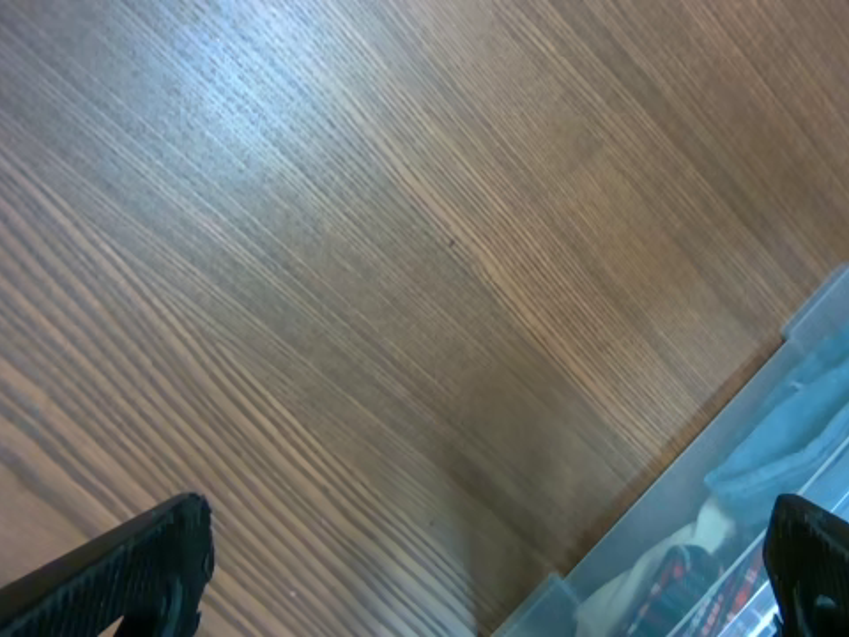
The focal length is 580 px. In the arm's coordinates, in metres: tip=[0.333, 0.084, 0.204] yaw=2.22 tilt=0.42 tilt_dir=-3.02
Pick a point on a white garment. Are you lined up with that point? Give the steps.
White garment: pixel (710, 531)
Where the gripper would land: (400, 344)
Offset right in the picture ≈ 0.145 m
Offset up in the picture ≈ -0.085 m
Picture right, in the arm's axes = (cos(yaw), sin(yaw)) = (cos(2.22), sin(2.22)) = (-0.605, 0.797)
Picture up, in the arm's axes = (-sin(yaw), cos(yaw)) = (-0.797, -0.605)
Move = offset right × picture right + offset up × picture up = 0.145 × (-0.605, 0.797) + (-0.085) × (-0.797, -0.605) = (-0.020, 0.167) m
New position = tip + move = (0.333, 0.084) + (-0.020, 0.167) = (0.313, 0.251) m
Distance to move = √((-0.020)² + 0.167²) = 0.168 m
Lined up (within 0.02 m)? 0.168 ≥ 0.02, so no
